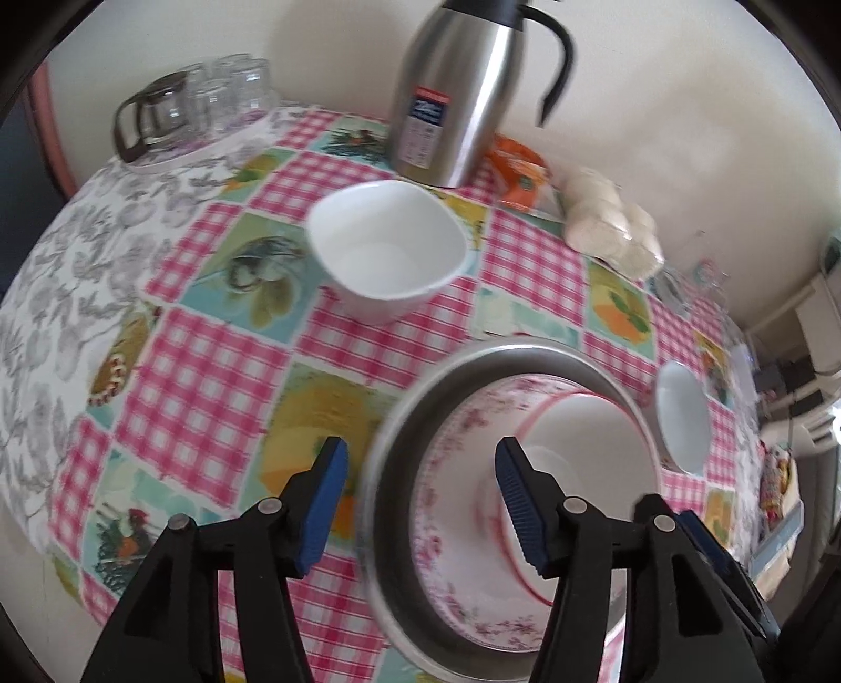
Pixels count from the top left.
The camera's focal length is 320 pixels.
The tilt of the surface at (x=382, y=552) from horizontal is 15°.
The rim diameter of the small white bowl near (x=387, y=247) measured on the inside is 10.7 cm.
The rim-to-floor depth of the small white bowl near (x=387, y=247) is 5.8 cm.
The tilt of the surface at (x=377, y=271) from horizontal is 2°.
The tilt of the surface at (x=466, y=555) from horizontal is 5°.
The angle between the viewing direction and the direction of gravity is 29°.
